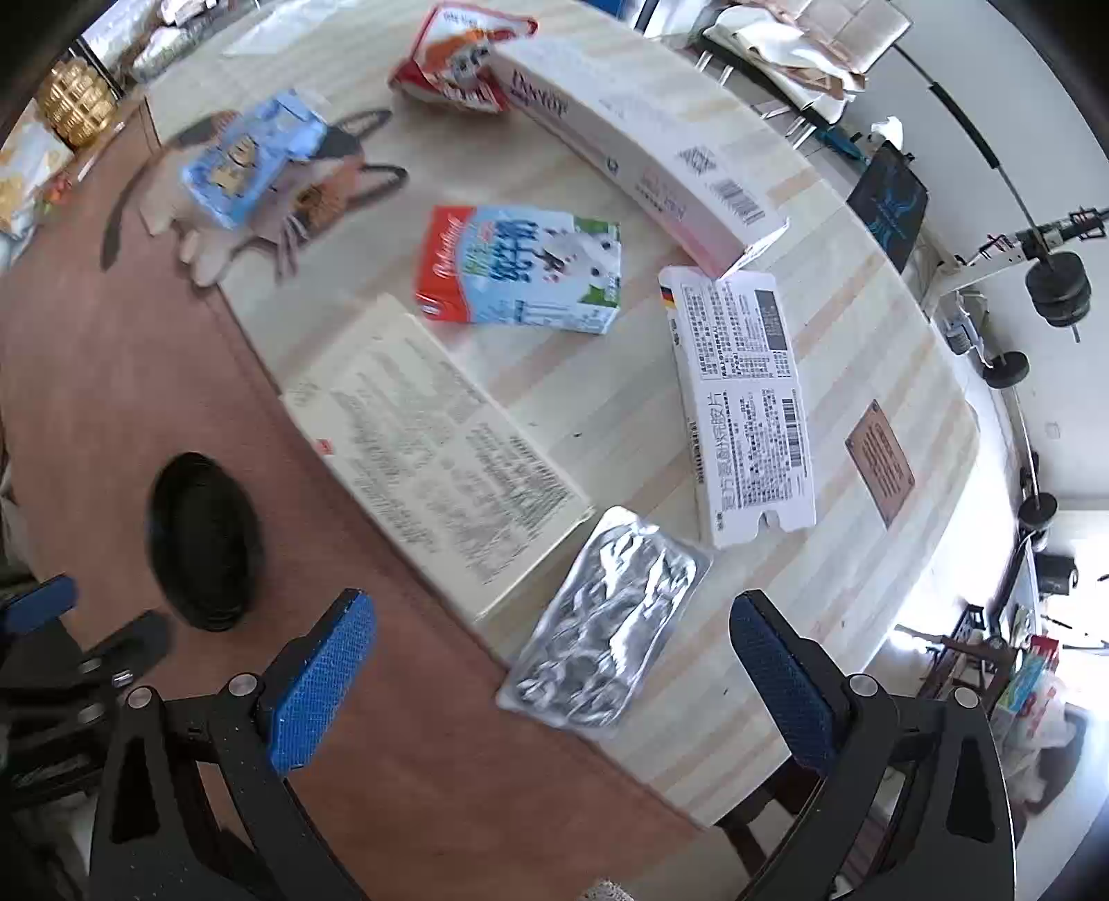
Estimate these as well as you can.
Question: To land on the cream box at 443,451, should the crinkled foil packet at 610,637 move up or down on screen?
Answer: up

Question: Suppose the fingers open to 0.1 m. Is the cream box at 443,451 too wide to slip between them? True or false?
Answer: false

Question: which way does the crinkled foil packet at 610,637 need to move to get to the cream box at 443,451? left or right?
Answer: left

